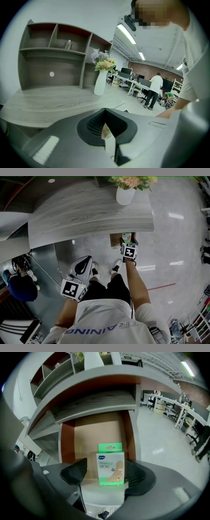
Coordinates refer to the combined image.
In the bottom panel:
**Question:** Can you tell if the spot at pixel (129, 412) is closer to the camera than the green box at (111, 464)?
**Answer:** Yep

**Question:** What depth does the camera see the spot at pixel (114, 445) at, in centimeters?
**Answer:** About 13.7 centimeters.

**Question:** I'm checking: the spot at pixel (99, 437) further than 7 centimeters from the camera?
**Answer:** Yep

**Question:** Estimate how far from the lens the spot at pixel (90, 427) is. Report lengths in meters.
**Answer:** The depth is 0.156 meters.

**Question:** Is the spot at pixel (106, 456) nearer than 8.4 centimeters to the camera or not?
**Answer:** Nope

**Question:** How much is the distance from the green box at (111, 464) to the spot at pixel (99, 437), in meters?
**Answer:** Around 0.083 meters.

